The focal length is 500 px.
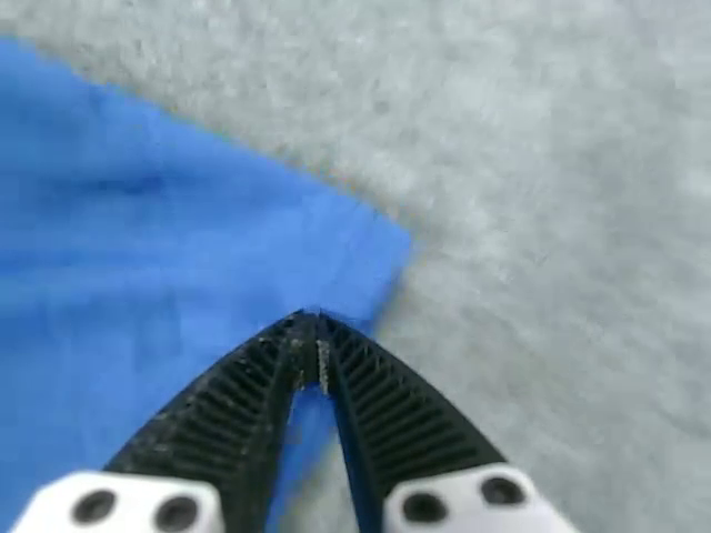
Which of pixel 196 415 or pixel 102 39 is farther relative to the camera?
pixel 102 39

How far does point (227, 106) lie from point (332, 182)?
0.035 metres

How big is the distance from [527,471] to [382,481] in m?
0.108

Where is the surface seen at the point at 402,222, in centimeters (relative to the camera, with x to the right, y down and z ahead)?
(1.6, -1.1, 15.0)

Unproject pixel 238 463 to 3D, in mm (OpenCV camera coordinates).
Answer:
(-19, 34, 85)

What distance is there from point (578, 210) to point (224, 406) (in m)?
0.121

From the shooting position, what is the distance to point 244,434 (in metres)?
0.091

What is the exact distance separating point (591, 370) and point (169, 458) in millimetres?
138

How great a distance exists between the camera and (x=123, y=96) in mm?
134

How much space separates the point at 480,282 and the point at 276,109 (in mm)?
80

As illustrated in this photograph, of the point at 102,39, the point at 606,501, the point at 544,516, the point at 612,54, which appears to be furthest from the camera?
the point at 606,501

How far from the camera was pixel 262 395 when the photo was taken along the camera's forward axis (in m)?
0.101

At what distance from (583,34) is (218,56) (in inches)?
4.18

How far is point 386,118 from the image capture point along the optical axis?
0.144m

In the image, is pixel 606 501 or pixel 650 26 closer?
pixel 650 26

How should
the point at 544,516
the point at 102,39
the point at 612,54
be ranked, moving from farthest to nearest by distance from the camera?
the point at 612,54, the point at 102,39, the point at 544,516

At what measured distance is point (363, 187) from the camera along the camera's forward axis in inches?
5.75

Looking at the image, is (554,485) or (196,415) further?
(554,485)

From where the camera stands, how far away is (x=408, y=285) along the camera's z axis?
15.3cm

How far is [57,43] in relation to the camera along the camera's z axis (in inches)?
5.09

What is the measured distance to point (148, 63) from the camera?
0.437 feet

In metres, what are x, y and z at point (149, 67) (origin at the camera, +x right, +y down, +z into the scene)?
(-0.052, -0.051, 0.133)

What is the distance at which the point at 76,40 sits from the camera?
0.426 feet
